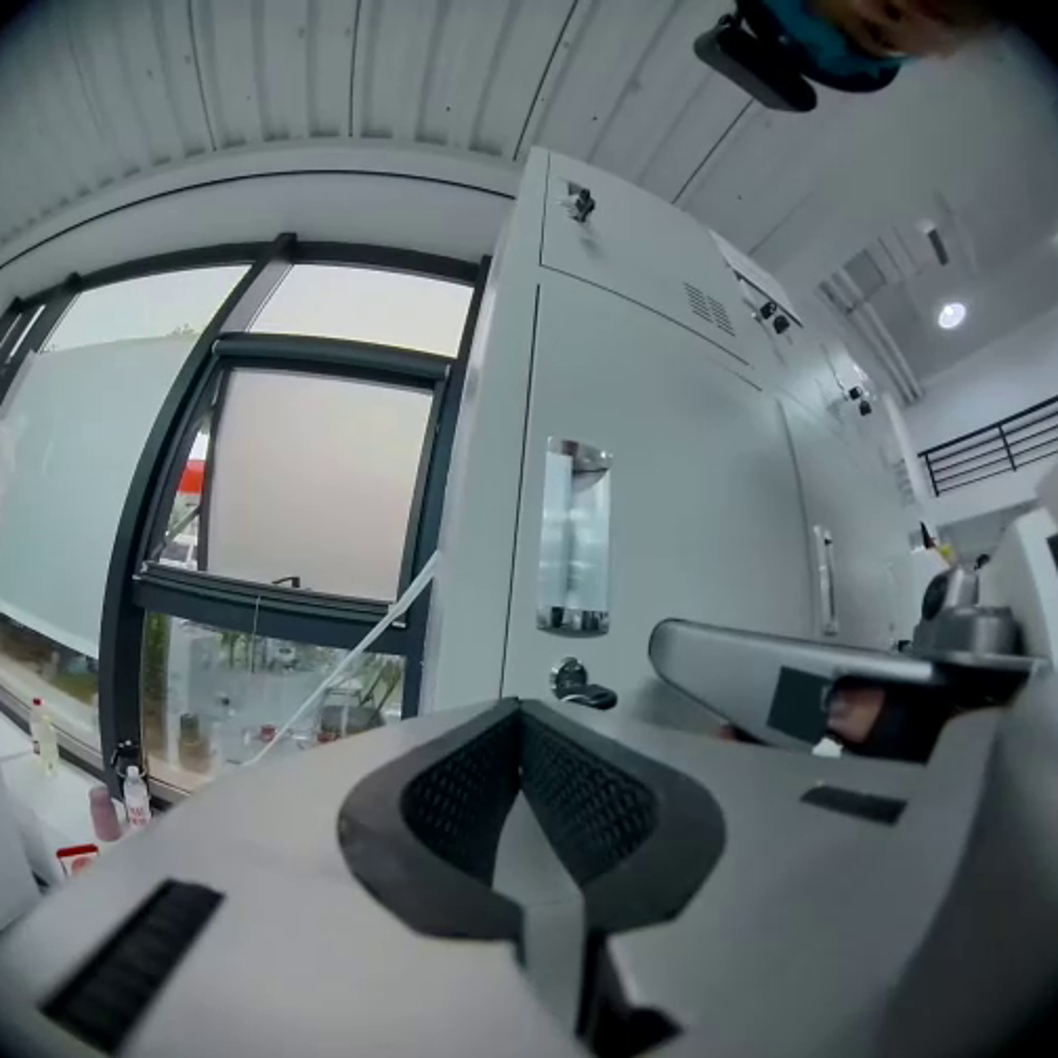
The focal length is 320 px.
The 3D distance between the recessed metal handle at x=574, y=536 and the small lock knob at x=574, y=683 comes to 77 mm.
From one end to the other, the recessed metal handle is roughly 111 mm.
